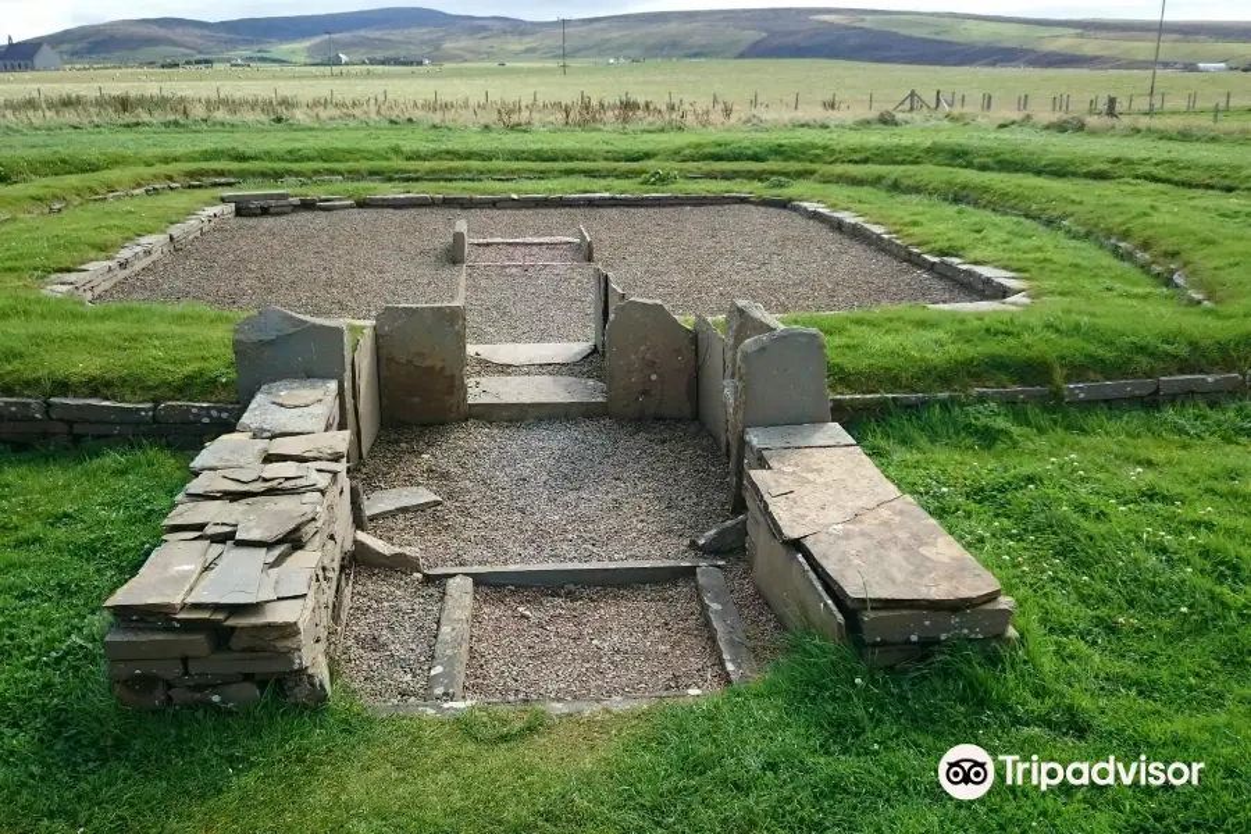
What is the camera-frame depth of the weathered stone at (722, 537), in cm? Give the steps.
Opposite edges: (690, 545), (747, 519)
True size across the view ≈ 39.8 cm
Size in the image = √((747 - 690)² + (545 - 519)²) = 63 px
Focal length ≈ 1030 px
Depth = focal length · true size / size in the image = 1030 · 39.8 / 63 = 650.7 cm
